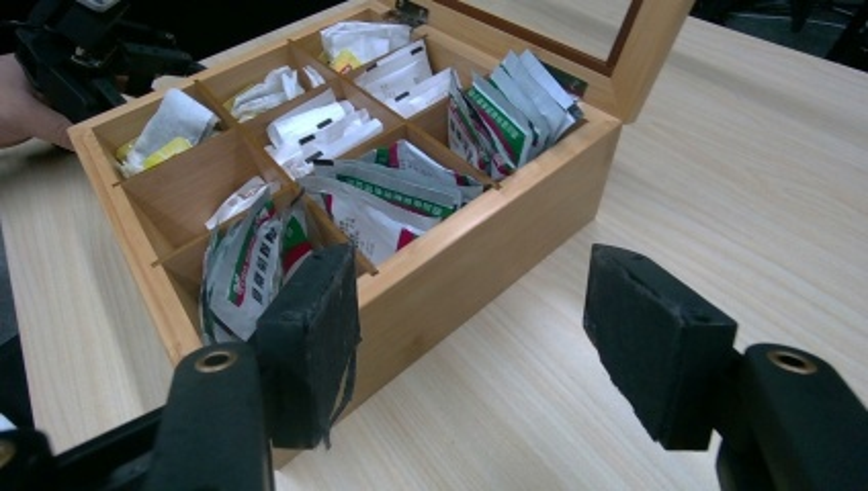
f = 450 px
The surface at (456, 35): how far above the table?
3.0 inches
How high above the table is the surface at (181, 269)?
2.6 inches
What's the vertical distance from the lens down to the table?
8.6 inches
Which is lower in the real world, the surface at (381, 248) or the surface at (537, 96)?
The surface at (381, 248)
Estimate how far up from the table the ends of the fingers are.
5.0 inches
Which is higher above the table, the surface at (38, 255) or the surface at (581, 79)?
The surface at (581, 79)
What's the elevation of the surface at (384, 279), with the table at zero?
2.9 inches
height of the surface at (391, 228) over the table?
2.6 inches
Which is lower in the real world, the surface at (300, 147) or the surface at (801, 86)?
The surface at (801, 86)
